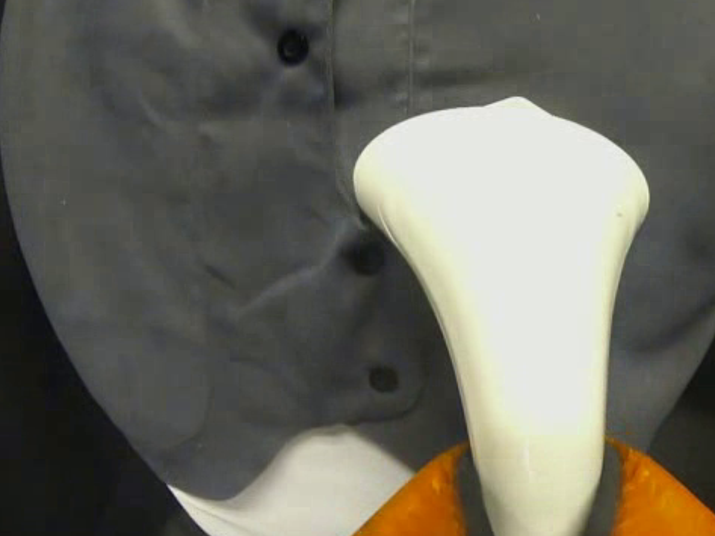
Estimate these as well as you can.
**Question:** Find the real distance, not the image one, between pixel <177, 298> and pixel <309, 97>.
(1) 286 millimetres (2) 142 millimetres (3) 406 millimetres (4) 202 millimetres
**Answer:** 2

**Question:** Report the depth value at pixel <309, 97>.
(1) 313 millimetres (2) 219 millimetres (3) 638 millimetres (4) 447 millimetres
**Answer:** 2

**Question:** how far away is pixel <671, 50> from the camera in this shot
(1) 316 millimetres (2) 158 millimetres
**Answer:** 2

**Question:** Could you figure out which of pixel <523, 97> and pixel <315, 221> is farther away?
(1) pixel <315, 221> (2) pixel <523, 97>
**Answer:** 1

